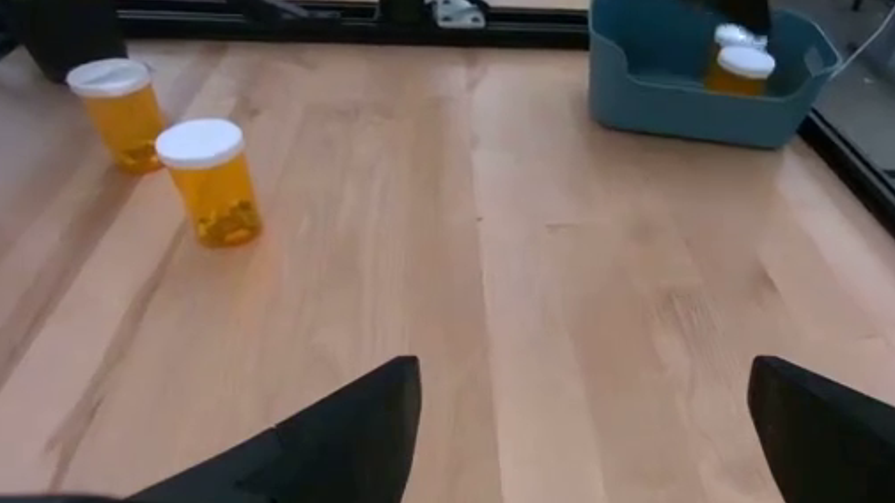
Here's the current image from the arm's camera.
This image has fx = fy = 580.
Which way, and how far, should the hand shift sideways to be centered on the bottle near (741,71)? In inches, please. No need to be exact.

right: 6

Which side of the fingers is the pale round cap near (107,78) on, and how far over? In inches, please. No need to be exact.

left: 11

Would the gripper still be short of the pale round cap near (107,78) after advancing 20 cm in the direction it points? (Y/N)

Y

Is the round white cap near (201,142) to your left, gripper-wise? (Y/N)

Y

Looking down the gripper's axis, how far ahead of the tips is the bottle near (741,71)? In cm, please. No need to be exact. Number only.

39

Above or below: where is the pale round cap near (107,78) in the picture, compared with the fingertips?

above

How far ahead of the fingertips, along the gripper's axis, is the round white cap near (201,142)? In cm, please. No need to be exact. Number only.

23

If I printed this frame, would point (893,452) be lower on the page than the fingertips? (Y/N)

Y

